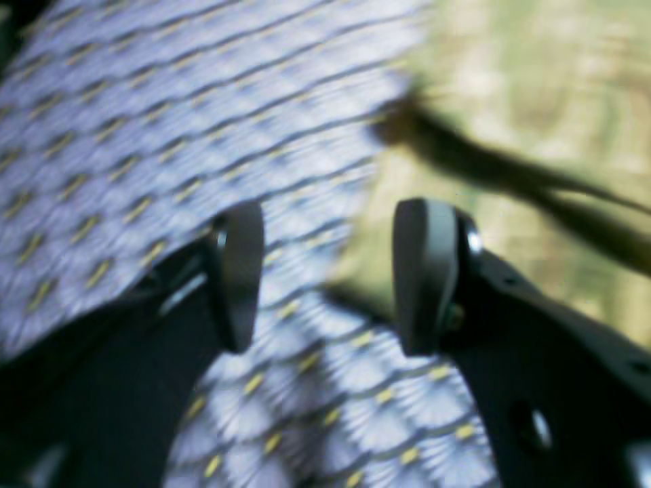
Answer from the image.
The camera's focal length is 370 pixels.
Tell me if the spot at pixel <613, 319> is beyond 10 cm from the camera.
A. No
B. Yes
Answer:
B.
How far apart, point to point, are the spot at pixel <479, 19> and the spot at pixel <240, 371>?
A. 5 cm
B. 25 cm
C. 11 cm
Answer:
B.
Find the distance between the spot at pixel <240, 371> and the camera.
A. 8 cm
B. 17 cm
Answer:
B.
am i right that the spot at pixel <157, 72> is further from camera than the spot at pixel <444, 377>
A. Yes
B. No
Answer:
A.
